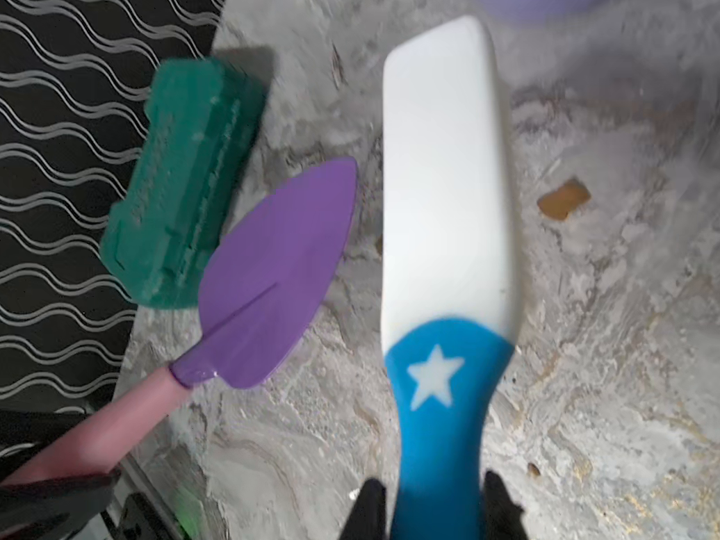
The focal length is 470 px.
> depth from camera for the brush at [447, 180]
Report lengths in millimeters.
Approximately 111 millimeters.
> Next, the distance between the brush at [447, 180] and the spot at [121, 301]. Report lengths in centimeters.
Approximately 66.9 centimeters.
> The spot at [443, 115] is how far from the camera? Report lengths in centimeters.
Approximately 11.7 centimeters.
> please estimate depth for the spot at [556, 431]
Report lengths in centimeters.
Approximately 22.6 centimeters.
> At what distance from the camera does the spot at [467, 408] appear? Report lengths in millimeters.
Approximately 88 millimeters.
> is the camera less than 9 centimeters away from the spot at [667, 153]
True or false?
False.
